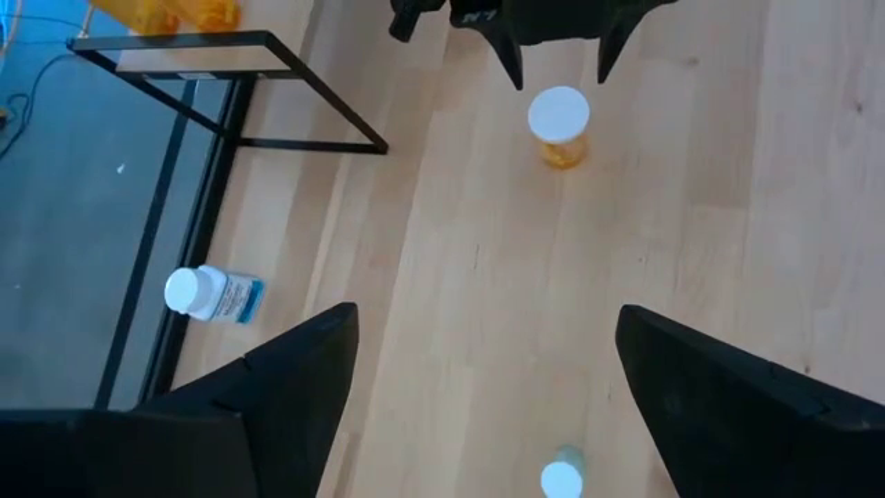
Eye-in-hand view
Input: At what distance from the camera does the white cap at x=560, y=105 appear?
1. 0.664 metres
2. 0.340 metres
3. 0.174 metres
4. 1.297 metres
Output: 2
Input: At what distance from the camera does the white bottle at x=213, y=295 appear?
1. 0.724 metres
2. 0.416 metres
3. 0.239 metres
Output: 2
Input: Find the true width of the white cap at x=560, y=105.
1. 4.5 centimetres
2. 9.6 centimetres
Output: 1
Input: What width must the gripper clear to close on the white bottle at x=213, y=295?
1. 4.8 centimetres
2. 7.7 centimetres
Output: 1
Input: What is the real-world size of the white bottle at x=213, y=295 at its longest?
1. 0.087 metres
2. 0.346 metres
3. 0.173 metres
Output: 1
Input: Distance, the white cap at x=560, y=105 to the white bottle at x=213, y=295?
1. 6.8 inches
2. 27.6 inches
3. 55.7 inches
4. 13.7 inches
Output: 4
